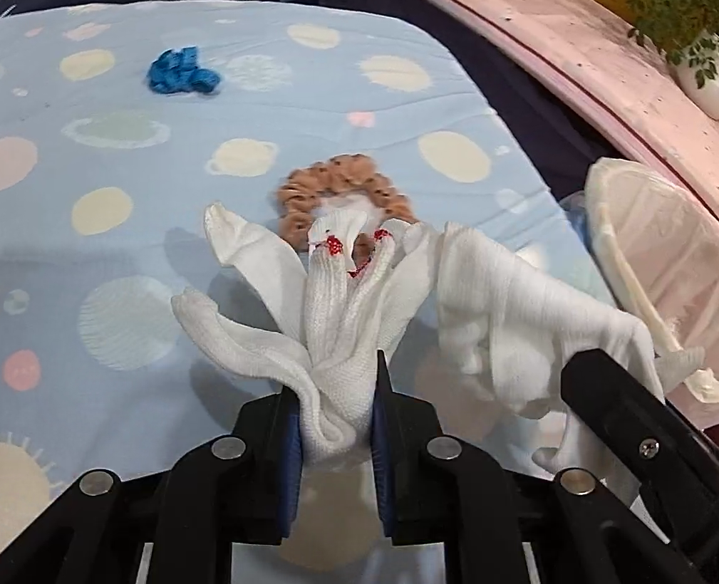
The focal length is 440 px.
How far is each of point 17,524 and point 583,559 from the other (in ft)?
0.609

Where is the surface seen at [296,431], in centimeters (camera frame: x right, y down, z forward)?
(-1.4, 3.2, 9.5)

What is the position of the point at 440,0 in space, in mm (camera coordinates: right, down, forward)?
(106, -357, 449)

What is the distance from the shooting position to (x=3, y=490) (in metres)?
0.119

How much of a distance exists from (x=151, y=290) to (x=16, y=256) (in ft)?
0.259

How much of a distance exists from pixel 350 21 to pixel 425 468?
1.418 feet

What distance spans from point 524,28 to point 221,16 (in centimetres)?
33.7

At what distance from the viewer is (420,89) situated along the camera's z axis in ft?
1.095

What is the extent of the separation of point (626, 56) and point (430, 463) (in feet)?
2.464

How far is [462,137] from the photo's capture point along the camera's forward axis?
309 millimetres

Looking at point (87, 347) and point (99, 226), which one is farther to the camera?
point (99, 226)

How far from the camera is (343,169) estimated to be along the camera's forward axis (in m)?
0.233

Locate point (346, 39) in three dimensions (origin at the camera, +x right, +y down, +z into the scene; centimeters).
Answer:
(-1.0, -23.1, 35.5)

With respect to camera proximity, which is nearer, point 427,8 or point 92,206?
point 92,206

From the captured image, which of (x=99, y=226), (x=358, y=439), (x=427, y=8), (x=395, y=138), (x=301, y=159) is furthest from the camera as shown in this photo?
(x=427, y=8)

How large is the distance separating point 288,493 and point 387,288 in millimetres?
67

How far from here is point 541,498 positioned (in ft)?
0.236

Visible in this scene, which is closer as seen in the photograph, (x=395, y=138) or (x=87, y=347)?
(x=87, y=347)

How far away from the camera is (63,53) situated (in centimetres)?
25.4

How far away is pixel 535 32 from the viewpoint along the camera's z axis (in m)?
0.412

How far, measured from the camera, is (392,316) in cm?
12.4

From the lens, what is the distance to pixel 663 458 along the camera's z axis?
80mm

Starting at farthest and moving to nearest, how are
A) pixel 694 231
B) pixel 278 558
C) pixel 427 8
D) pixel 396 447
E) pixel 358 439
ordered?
pixel 427 8
pixel 694 231
pixel 278 558
pixel 358 439
pixel 396 447
